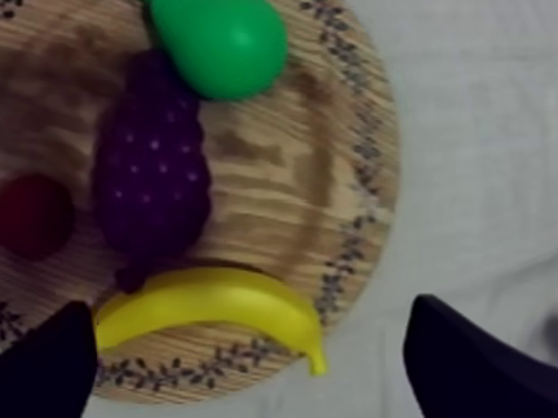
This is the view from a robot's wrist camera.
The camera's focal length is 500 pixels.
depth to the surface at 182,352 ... 32cm
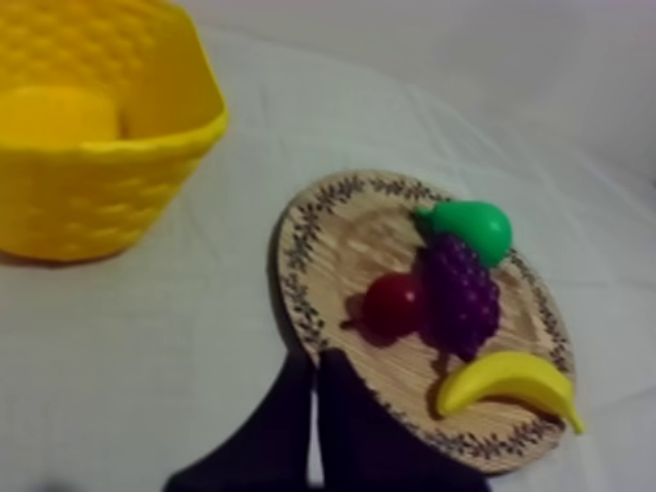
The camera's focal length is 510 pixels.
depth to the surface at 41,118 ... 38cm
